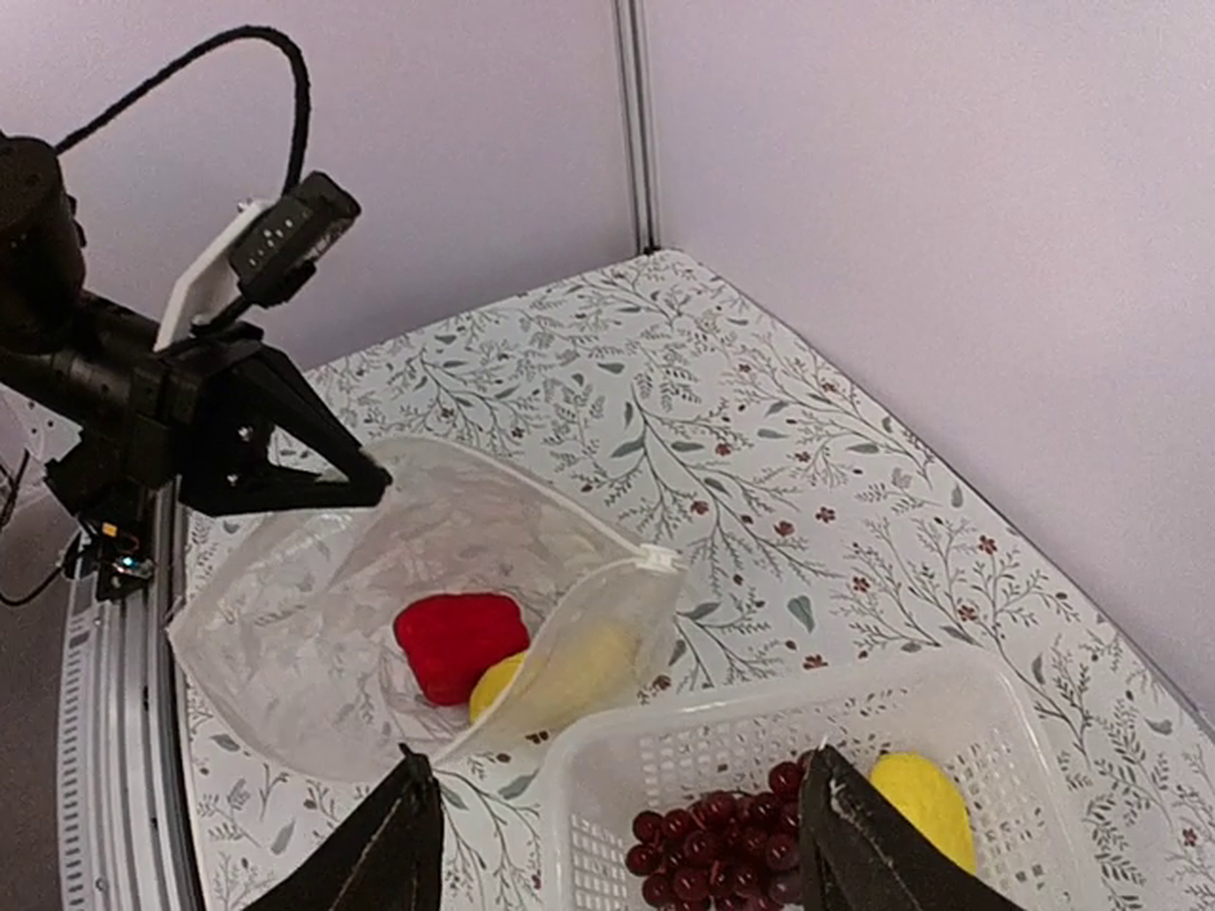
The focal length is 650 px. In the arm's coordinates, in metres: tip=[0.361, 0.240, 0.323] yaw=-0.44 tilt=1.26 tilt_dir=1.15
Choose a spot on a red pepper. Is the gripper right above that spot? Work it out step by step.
Red pepper: at (456, 638)
Where the gripper would land: below the image
Error right in the image ≈ -0.121 m
Error up in the image ≈ 0.179 m
Image right, in the arm's axes = (cos(yaw), sin(yaw)) = (cos(-0.44), sin(-0.44)) = (0.905, -0.426)
Image up, in the arm's axes = (-sin(yaw), cos(yaw)) = (0.426, 0.905)
Move = error right · image right + error up · image up = -0.121 · (0.905, -0.426) + 0.179 · (0.426, 0.905) = (-0.033, 0.214) m
Goal = tip + move = (0.361, 0.240) + (-0.033, 0.214) = (0.328, 0.454) m
Length of the move = √((-0.033)² + 0.214²) = 0.217 m
Lined up (within 0.02 m)? 0.217 ≥ 0.02, so no
